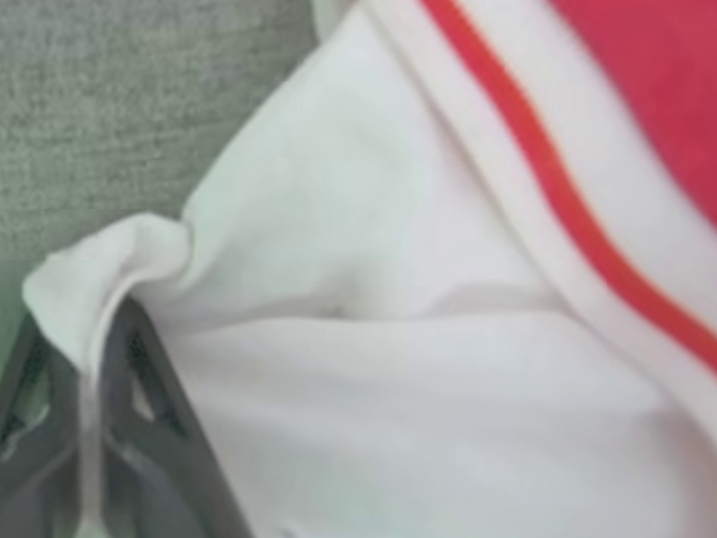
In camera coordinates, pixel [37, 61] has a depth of nine centimetres.
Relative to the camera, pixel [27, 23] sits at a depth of nine centimetres.
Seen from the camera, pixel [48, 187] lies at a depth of ten centimetres.
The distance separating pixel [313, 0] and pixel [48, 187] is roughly four centimetres.
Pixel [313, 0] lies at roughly eleven centimetres from the camera.
